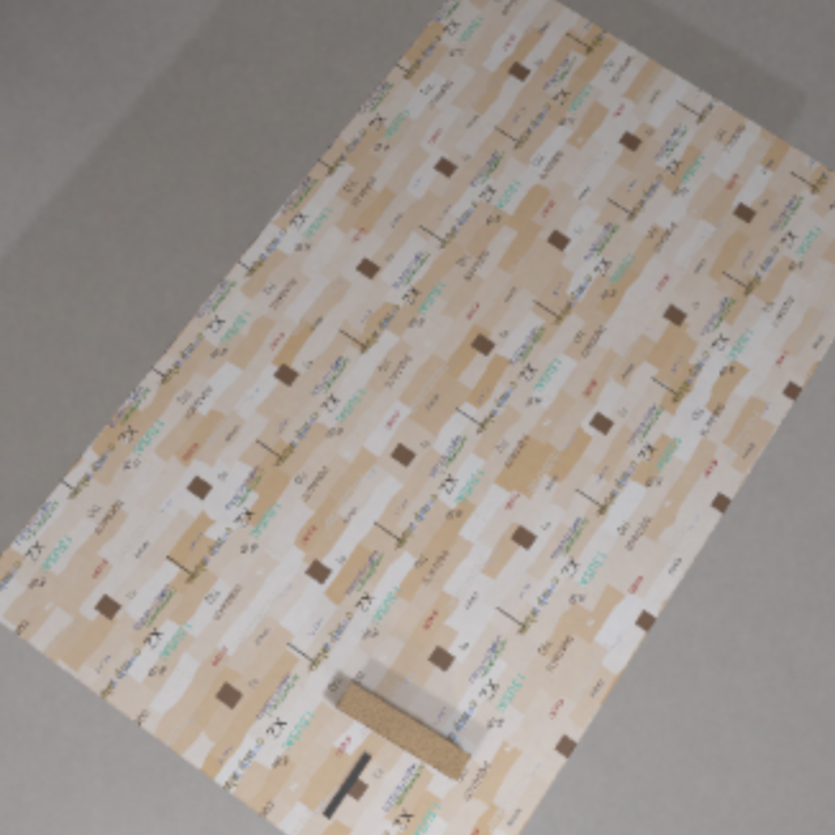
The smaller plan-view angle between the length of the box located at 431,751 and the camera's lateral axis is 30°.
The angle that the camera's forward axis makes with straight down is 18°.
